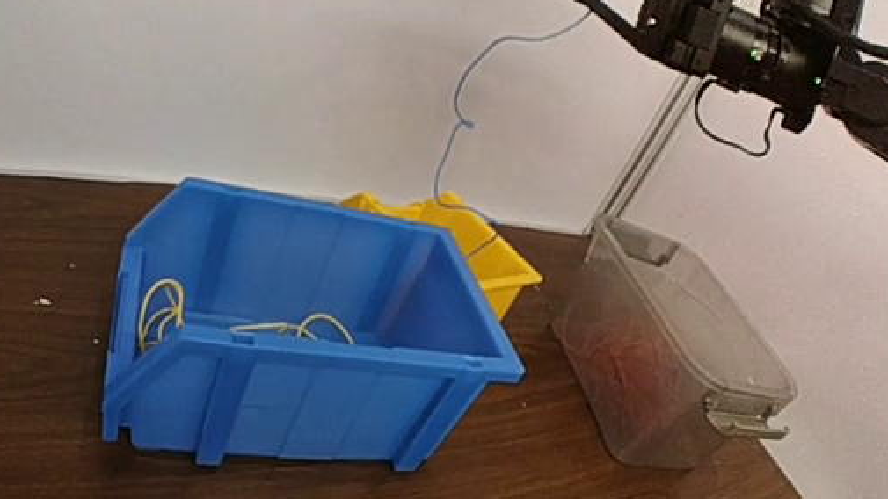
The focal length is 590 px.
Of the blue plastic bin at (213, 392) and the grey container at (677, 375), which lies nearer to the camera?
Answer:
the blue plastic bin
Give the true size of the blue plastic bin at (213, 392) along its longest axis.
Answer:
25.5 centimetres
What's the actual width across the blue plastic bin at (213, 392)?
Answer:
17.4 centimetres
